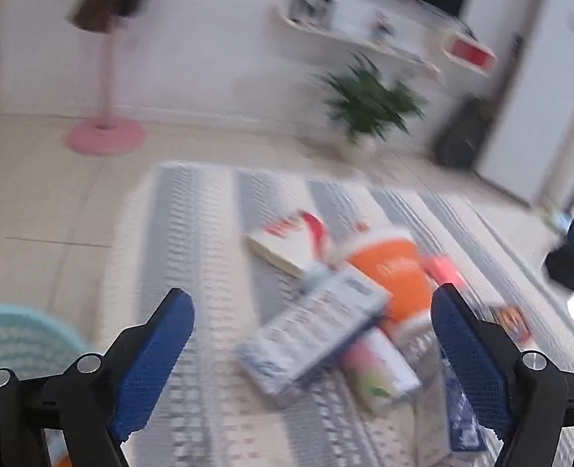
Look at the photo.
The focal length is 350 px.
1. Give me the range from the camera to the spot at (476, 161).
199.6 centimetres
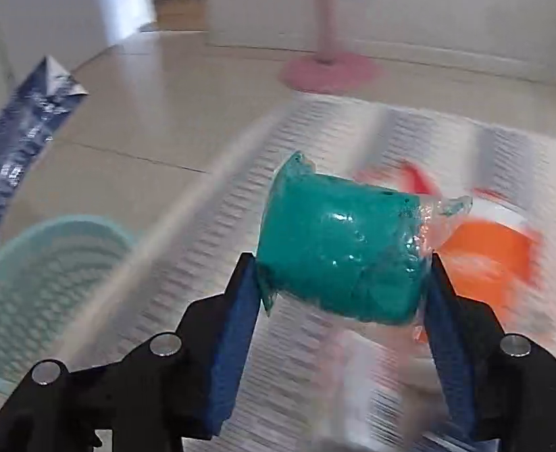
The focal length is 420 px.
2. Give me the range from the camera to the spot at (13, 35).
157.2 centimetres
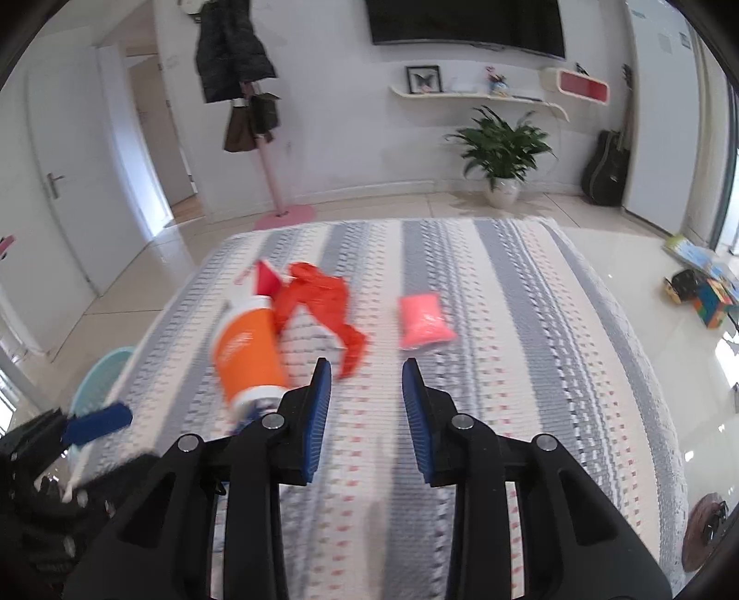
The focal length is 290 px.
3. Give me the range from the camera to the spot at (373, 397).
24.5 centimetres
